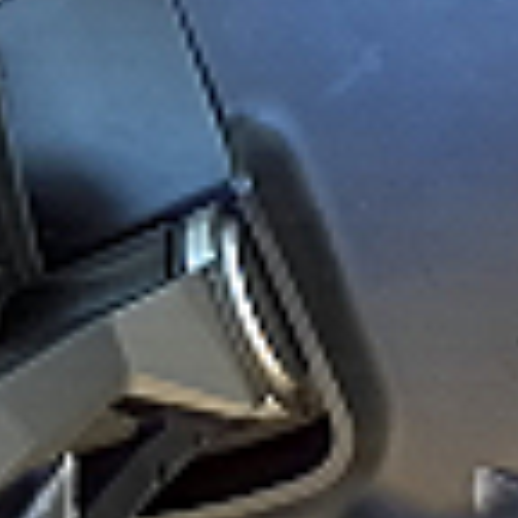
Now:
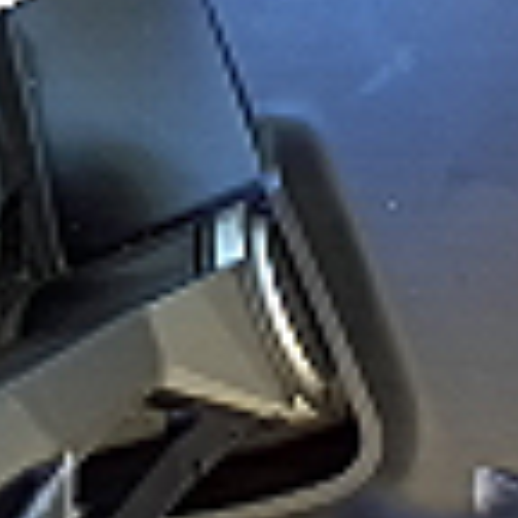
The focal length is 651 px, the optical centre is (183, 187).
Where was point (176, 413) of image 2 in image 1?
[143, 420]
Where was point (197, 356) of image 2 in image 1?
[165, 362]
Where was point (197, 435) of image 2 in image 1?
[161, 442]
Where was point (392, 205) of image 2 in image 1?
[362, 205]
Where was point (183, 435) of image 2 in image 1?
[146, 443]
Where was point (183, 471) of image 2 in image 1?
[148, 478]
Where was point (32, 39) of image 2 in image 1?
[4, 40]
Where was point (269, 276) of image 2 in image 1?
[240, 278]
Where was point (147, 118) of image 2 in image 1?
[120, 120]
